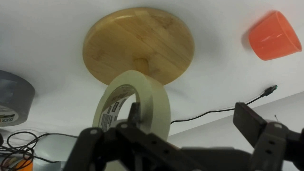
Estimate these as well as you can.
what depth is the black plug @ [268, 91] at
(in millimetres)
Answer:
429 millimetres.
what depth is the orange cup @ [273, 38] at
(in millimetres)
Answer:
222 millimetres.
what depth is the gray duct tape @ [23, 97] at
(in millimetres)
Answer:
272 millimetres.
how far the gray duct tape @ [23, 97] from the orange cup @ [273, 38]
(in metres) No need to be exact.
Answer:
0.37 metres.
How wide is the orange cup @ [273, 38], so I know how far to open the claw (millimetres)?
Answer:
62 millimetres.
